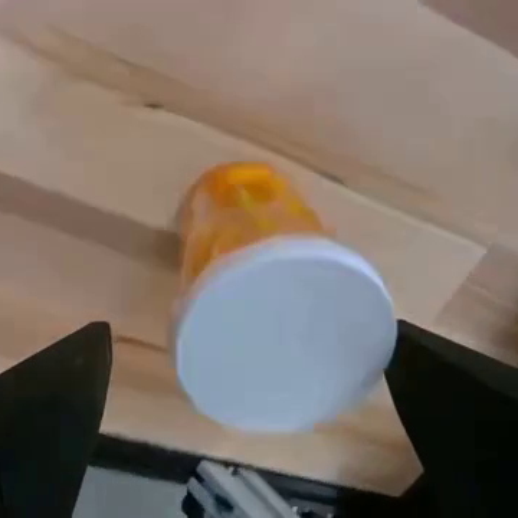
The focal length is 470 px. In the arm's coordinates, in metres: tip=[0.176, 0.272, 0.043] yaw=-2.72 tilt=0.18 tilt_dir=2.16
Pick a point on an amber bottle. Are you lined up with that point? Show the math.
Amber bottle: at (278, 317)
Where the gripper would land: (254, 337)
Gap right in the picture ≈ 0.002 m
Gap up in the picture ≈ 0.019 m
Picture right, in the arm's axes = (cos(yaw), sin(yaw)) = (cos(-2.72), sin(-2.72)) = (-0.912, -0.409)
Picture up, in the arm's axes = (-sin(yaw), cos(yaw)) = (0.409, -0.912)
Move = gap right × picture right + gap up × picture up = 0.002 × (-0.912, -0.409) + 0.019 × (0.409, -0.912) = (0.006, -0.018) m
Target = tip + move = (0.176, 0.272) + (0.006, -0.018) = (0.182, 0.254) m
Distance to move = √(0.006² + (-0.018)²) = 0.019 m
Lined up (within 0.02 m)? 0.019 < 0.02, so yes
